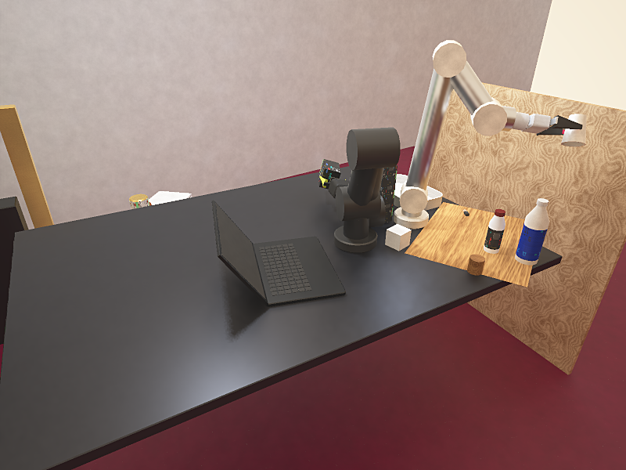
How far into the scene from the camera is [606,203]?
5.092 feet

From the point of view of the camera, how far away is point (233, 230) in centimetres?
128.0

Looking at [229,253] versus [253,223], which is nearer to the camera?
[229,253]

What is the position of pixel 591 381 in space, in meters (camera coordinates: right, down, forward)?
(1.191, 0.625, 1.827)

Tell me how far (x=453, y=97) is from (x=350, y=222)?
1.080 m

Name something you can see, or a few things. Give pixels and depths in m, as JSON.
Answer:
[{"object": "cup", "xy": [575, 134], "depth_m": 1.277}, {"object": "cube", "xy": [397, 237], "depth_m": 1.373}, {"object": "box", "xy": [329, 171], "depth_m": 1.625}, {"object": "bottle", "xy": [533, 234], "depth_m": 1.271}]

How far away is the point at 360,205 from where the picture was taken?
1.311 meters

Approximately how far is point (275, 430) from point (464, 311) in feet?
3.834

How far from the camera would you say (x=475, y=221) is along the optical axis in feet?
5.173

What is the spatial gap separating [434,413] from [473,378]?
27.8 centimetres

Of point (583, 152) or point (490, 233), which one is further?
point (583, 152)

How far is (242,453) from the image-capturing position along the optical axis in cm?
153.2

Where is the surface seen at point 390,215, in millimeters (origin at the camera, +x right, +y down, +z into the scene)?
(285, -70, 1561)

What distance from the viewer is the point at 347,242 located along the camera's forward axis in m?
1.367

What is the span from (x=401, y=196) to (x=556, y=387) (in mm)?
1105

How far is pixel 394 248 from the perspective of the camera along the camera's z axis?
1399 mm

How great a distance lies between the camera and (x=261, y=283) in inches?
46.85

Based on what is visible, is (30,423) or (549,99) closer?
(30,423)
